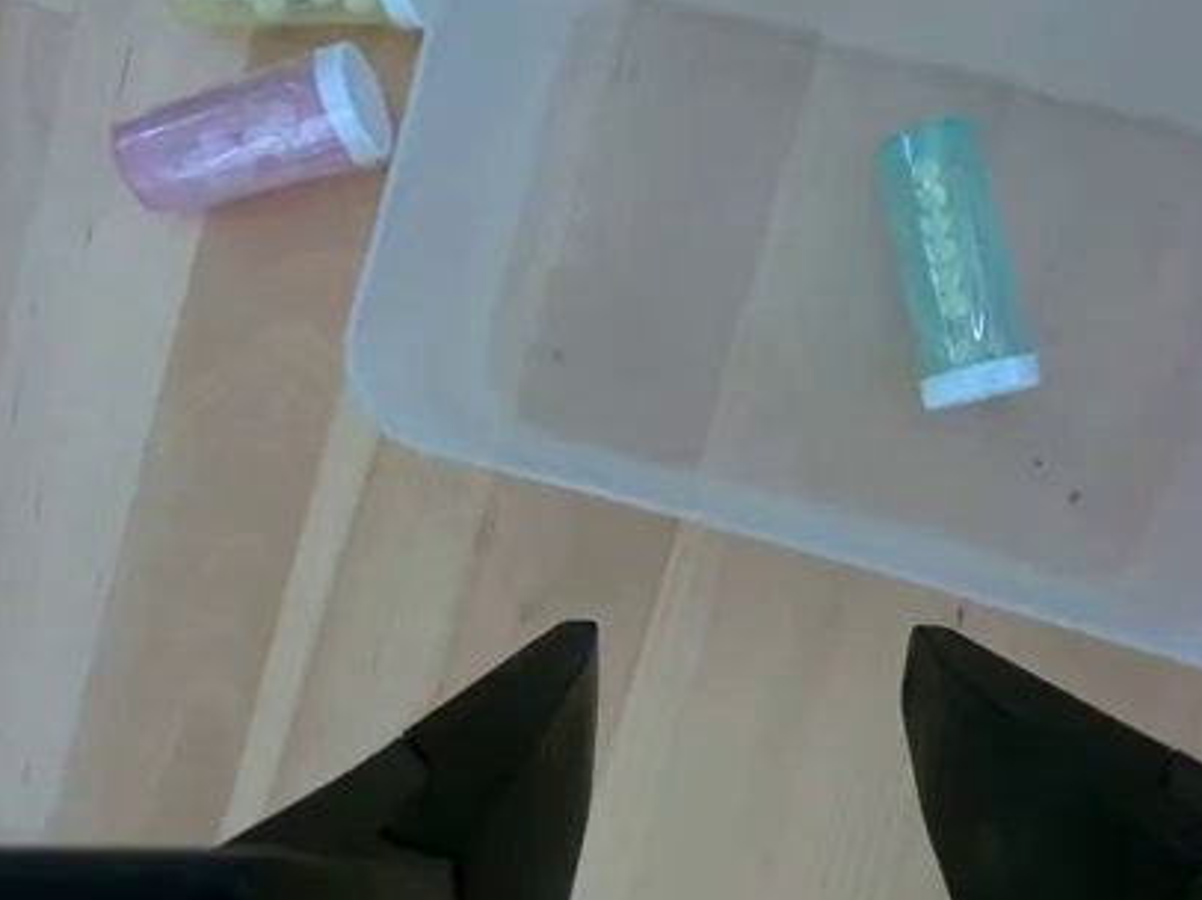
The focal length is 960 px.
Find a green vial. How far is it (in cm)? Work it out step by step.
Position in the image: (978, 362)
Edges: (900, 272), (1004, 252)
Apparent span = √((1004 − 900)² + (272 − 252)²) = 106 px
Actual span ≈ 2.3 cm
Depth = focal length × actual span / apparent span = 960 × 2.3 / 106 = 20.8 cm
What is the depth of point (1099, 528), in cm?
23.4
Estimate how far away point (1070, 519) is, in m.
0.234
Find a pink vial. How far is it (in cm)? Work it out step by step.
Position in the image: (282, 128)
Edges: (128, 181), (384, 96)
Apparent span = √((384 − 128)² + (181 − 96)²) = 270 px
Actual span ≈ 6.7 cm
Depth = focal length × actual span / apparent span = 960 × 6.7 / 270 = 23.8 cm
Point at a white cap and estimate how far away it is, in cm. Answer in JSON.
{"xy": [341, 69], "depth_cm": 22.4}
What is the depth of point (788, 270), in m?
0.237
